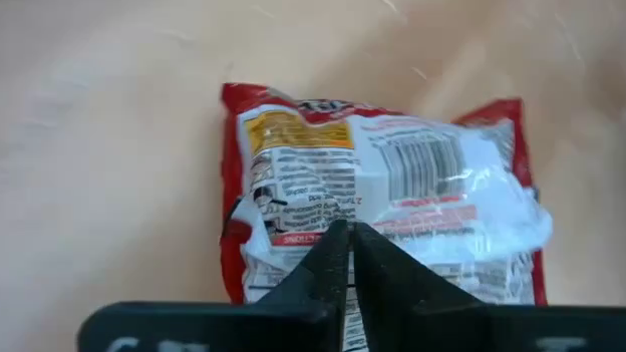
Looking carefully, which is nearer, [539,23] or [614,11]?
[539,23]

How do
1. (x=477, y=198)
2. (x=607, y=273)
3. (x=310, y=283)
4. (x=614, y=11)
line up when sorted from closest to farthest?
(x=310, y=283), (x=477, y=198), (x=607, y=273), (x=614, y=11)

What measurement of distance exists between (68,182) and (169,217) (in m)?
0.030

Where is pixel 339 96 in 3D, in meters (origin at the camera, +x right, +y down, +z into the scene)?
(0.011, -0.033, 0.134)

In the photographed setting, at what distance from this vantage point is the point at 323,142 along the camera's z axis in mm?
106

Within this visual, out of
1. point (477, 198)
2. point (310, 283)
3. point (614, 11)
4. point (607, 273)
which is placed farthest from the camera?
point (614, 11)

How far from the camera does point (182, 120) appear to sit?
110mm

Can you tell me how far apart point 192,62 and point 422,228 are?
0.323 feet

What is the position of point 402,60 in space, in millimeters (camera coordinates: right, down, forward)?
(42, -54, 150)

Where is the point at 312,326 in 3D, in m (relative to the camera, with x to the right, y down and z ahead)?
(0.000, 0.016, 0.035)

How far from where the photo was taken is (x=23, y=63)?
9.7 centimetres

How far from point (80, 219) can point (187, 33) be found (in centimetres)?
7.1

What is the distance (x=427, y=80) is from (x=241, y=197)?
106 mm

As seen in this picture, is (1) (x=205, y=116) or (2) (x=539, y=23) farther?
(2) (x=539, y=23)

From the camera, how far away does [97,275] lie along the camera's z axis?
9.5cm

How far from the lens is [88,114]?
10.1 centimetres

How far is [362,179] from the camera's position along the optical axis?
10.5 centimetres

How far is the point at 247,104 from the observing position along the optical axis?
0.108 m

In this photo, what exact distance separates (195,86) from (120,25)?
0.100 ft

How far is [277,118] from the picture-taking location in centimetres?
10.8

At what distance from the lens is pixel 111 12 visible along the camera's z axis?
108mm

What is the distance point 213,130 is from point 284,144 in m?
0.028
